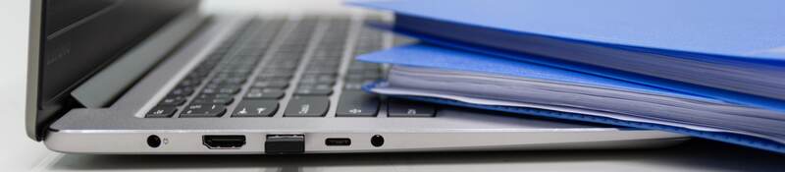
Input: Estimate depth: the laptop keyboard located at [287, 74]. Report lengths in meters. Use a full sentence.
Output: The laptop keyboard located at [287, 74] lies at roughly 0.555 m from the camera.
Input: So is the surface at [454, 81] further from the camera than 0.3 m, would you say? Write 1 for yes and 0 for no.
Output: 1
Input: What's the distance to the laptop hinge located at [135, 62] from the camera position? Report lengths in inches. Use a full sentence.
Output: The laptop hinge located at [135, 62] is at a depth of 21.7 in.
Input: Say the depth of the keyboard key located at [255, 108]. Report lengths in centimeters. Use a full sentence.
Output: The keyboard key located at [255, 108] sits 48.0 cm from the camera.
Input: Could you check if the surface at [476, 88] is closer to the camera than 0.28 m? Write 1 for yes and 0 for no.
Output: 0
